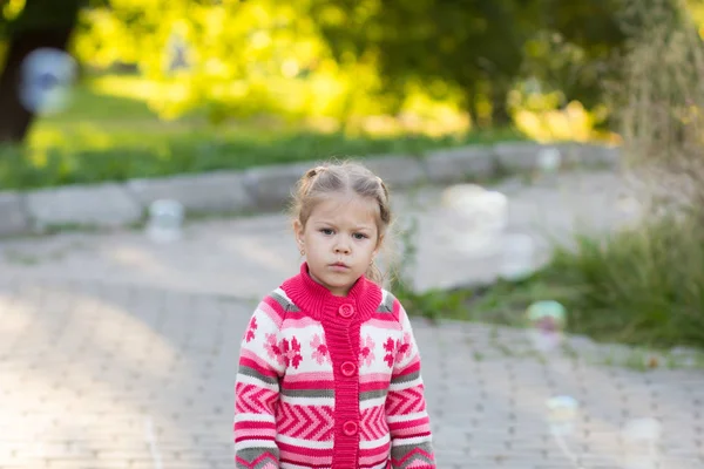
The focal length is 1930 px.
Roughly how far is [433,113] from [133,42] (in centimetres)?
620

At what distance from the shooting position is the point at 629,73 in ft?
32.3

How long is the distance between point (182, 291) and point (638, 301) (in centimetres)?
255

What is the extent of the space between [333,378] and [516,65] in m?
19.4

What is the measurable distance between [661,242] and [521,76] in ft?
41.2

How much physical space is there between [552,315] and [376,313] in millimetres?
5084

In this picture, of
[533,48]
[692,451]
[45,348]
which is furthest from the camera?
[533,48]

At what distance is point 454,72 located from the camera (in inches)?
962

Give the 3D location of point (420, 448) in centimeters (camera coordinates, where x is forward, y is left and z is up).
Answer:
(442, -16, -49)

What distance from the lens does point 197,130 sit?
28.8m

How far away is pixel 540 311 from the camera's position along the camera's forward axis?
31.1 feet

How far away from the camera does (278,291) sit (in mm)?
4347

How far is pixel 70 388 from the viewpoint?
755 centimetres

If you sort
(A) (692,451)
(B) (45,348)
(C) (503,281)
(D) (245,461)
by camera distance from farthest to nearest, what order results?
(C) (503,281) → (B) (45,348) → (A) (692,451) → (D) (245,461)

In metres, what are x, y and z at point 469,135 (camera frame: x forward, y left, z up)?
(19.14, -1.17, 0.99)

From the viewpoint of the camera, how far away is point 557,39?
30.9 feet

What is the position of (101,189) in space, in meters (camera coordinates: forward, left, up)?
(13.82, 1.80, 0.32)

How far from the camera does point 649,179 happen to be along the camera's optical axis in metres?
9.21

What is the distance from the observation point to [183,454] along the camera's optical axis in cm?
644

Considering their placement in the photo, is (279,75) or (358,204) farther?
(279,75)

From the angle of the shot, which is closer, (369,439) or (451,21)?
(369,439)

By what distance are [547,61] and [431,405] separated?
4.62m
